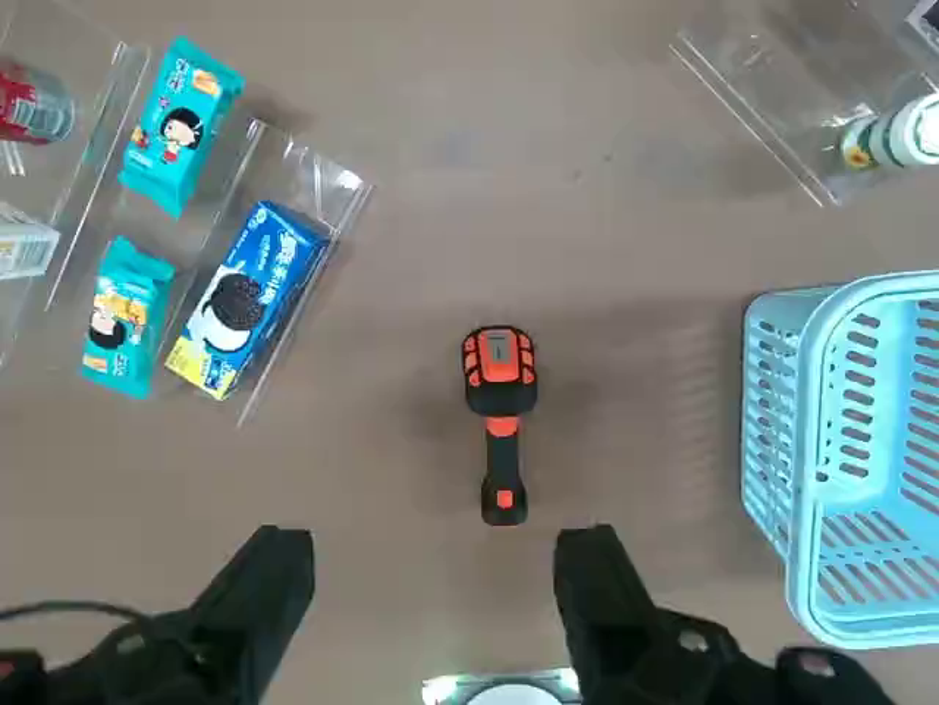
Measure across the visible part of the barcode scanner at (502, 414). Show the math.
Actual size ~ 20.2 cm
Edges: (495, 327), (512, 524)
Apparent size = sqrt((512 - 495)**2 + (524 - 327)**2) = 198 px
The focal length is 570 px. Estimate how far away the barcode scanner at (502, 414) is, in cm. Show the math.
Depth = focal length * actual size / apparent size = 570 * 20.2 / 198 = 58.2 cm
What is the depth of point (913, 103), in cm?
45.1
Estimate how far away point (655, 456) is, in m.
0.638
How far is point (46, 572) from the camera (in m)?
0.668
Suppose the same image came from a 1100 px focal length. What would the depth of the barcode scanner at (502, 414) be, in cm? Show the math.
Depth = focal length * actual size / apparent size = 1100 * 20.2 / 198 = 112.2 cm
